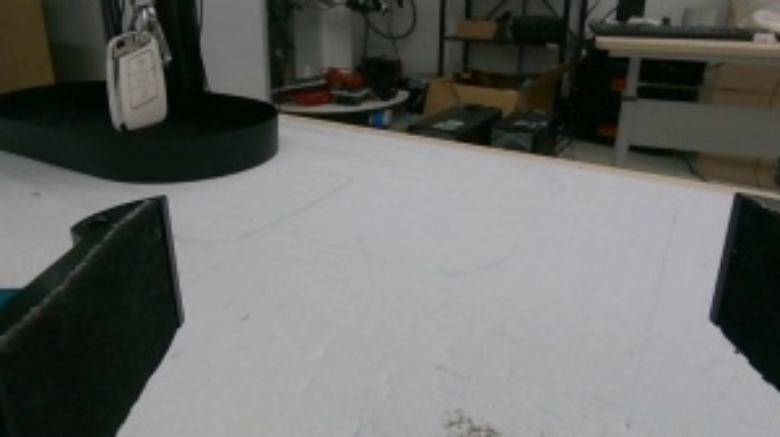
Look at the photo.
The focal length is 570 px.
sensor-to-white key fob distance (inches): 15.0
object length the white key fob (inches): 2.7
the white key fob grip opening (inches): 1.4
